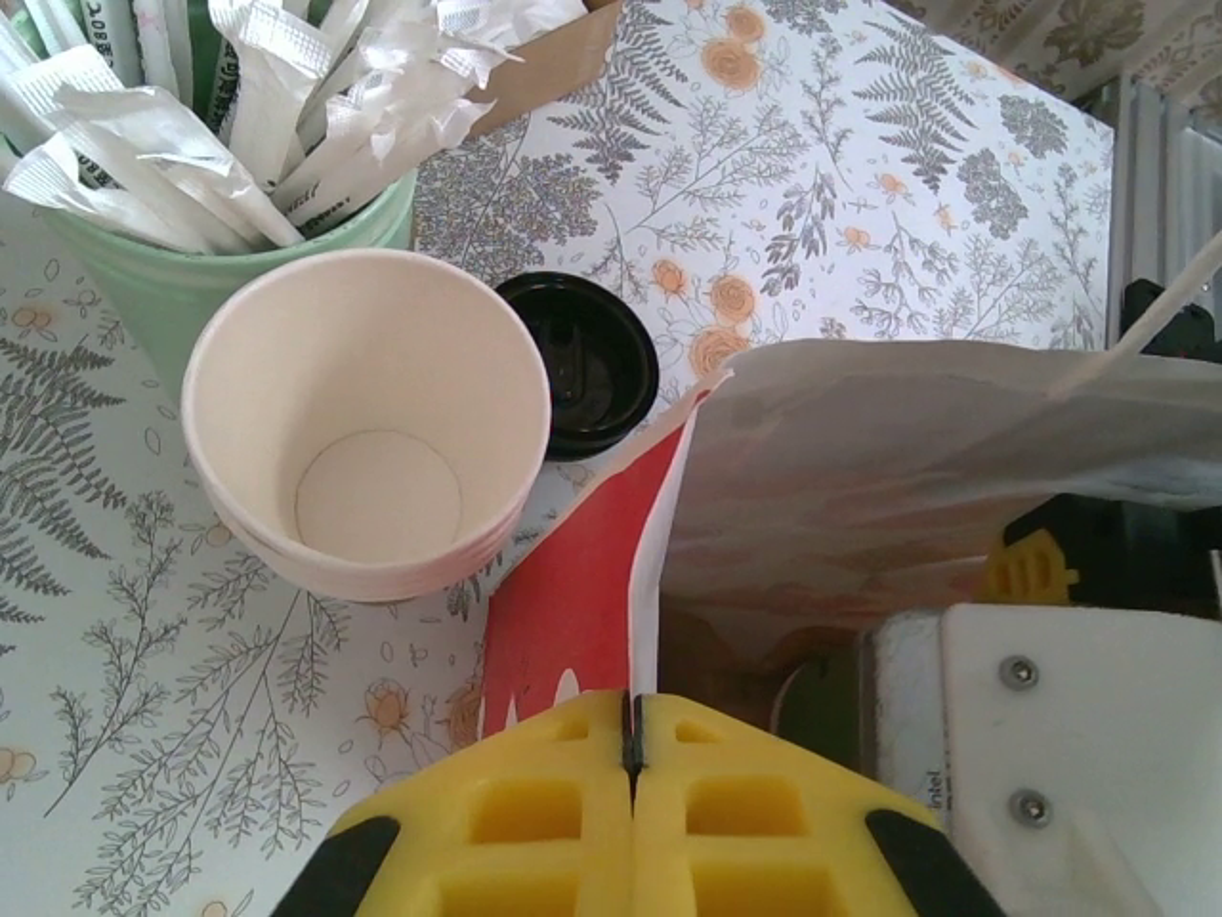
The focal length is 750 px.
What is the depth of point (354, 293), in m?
0.21
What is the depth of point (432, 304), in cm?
21.5
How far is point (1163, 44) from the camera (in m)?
0.58
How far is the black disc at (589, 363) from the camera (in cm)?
36.7
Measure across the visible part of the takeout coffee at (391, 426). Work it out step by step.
Actual size ≈ 8.6 cm
Edge pixels: (184, 426), (548, 426)
Size in pixels = 548 - 184 = 364 px
